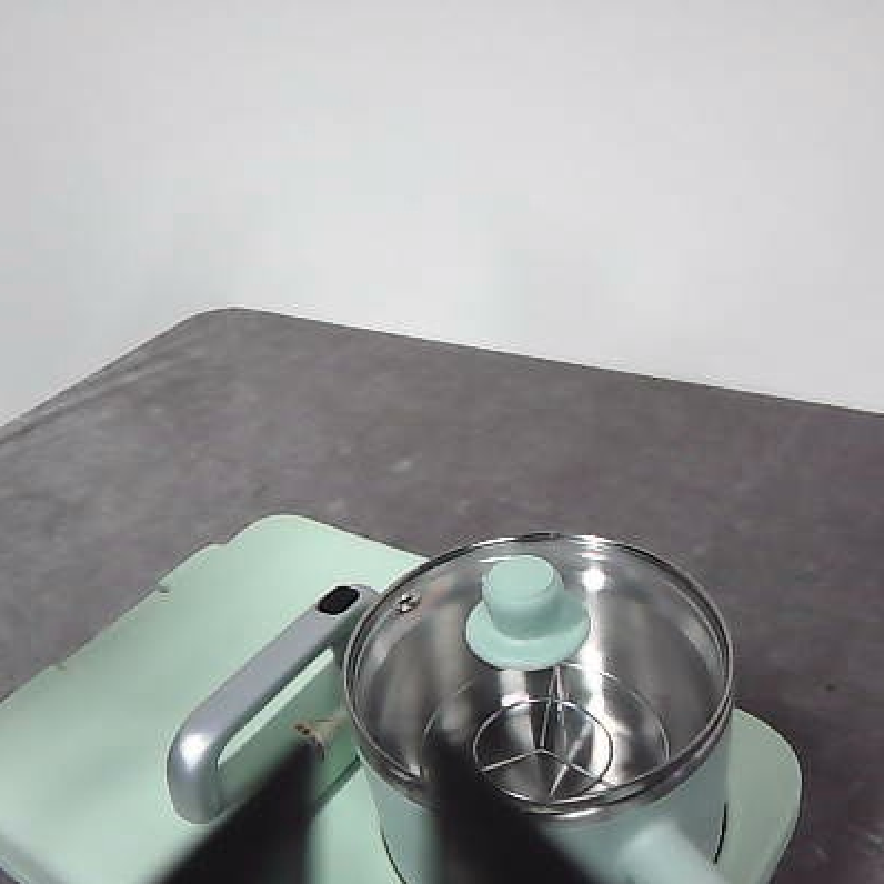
the steamer @ x=618, y=645 along-axis offset from the gripper tips: 11.1 inches.
the steamer @ x=618, y=645 lateral side relative to the gripper: Right.
